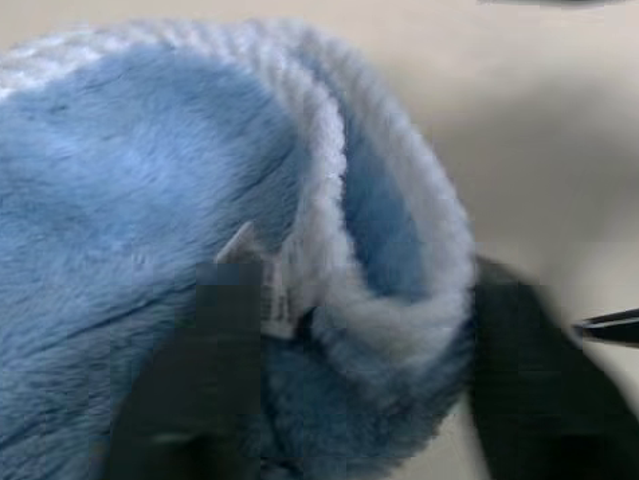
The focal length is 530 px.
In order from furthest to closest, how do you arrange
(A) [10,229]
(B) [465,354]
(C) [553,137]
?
(C) [553,137] → (A) [10,229] → (B) [465,354]

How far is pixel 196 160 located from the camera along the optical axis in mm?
110

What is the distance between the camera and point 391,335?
0.243ft

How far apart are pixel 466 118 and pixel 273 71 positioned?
0.369 feet

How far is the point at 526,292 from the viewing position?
0.078 m

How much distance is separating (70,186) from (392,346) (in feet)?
0.233

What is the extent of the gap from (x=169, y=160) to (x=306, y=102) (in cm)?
3.1

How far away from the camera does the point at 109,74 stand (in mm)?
103

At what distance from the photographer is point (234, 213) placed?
11.0 cm

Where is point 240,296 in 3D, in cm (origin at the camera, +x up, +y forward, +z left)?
(-0.8, 7.3, 1.1)

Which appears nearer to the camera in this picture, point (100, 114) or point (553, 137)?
point (100, 114)

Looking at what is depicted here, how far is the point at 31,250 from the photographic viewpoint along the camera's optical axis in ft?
0.334

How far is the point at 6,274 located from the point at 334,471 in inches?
2.77

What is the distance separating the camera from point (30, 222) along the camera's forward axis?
4.02 inches

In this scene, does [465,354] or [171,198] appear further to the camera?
[171,198]

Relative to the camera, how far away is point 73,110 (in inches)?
4.04

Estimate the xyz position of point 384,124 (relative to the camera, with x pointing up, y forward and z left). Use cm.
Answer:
(2.2, 10.0, -1.2)

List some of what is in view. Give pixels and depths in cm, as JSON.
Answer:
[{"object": "towel", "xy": [75, 233], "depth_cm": 10.5}]
